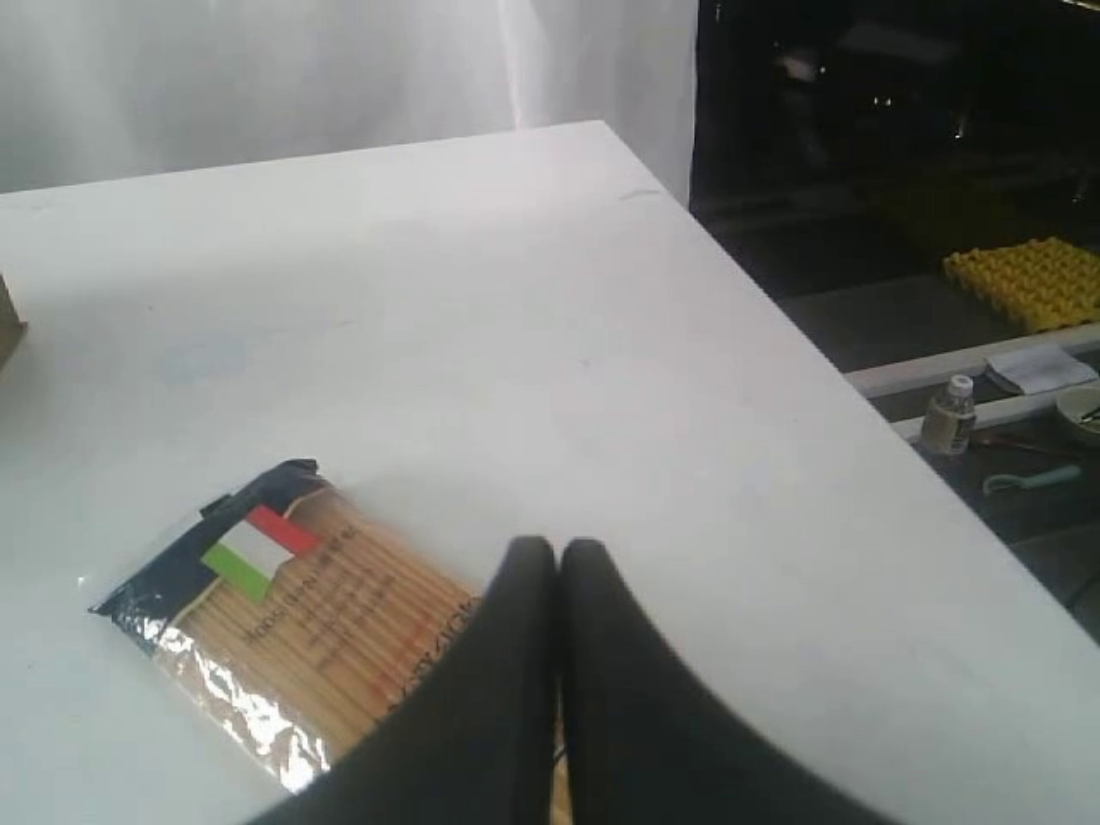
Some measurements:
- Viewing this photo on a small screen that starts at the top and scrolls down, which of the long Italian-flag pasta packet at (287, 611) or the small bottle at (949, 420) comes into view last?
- The long Italian-flag pasta packet.
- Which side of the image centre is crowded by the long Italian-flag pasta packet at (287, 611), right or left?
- Left.
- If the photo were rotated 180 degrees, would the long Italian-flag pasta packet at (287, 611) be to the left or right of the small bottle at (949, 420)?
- Right.
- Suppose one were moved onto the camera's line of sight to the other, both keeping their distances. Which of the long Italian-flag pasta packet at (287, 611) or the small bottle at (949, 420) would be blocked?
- The small bottle.
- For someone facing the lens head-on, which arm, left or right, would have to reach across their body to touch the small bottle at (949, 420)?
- Right.
